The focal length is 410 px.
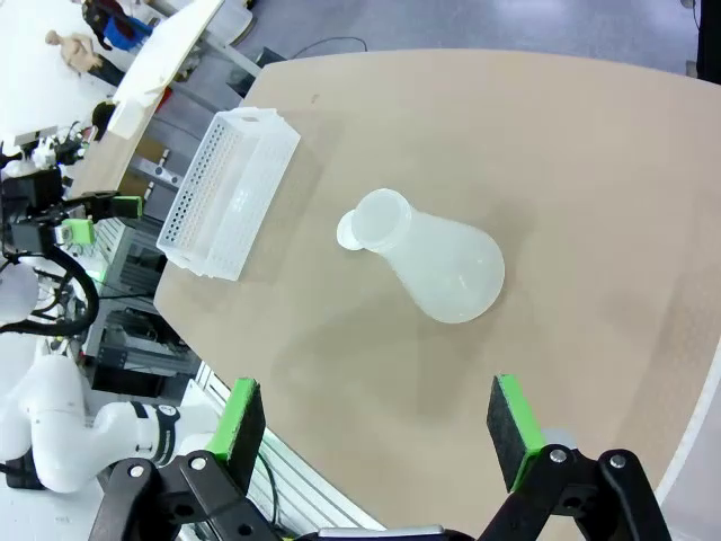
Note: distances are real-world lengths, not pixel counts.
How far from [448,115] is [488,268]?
23.4 centimetres

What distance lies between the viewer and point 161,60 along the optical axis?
4.718 feet

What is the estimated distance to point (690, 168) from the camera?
0.995ft

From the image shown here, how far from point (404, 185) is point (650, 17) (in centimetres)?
160.1

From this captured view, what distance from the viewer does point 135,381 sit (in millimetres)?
2070

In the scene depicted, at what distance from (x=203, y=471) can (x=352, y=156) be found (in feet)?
1.74

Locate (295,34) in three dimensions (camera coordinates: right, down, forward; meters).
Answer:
(-0.472, -1.706, 2.469)

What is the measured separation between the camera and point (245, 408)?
0.12 meters

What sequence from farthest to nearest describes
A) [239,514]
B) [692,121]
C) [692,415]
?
[692,121] → [692,415] → [239,514]

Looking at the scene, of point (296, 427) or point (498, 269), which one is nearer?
point (498, 269)

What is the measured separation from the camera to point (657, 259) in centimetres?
31.0

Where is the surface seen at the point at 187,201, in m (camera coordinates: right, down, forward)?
(-0.337, -0.149, 0.724)

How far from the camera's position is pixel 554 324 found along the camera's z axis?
0.35 metres

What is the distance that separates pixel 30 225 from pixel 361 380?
0.39 metres

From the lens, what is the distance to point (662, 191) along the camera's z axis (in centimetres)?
31.8

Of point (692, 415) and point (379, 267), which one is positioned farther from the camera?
point (379, 267)

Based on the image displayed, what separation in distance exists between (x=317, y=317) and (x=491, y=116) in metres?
0.34

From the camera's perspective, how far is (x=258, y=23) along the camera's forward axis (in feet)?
9.57

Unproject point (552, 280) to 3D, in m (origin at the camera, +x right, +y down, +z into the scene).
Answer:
(0.183, 0.001, 0.367)

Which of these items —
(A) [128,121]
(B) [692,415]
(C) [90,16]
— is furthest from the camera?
(C) [90,16]

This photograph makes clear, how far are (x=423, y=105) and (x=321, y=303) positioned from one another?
30.2 cm

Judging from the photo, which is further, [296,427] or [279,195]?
[279,195]

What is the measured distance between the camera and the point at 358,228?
0.31 meters
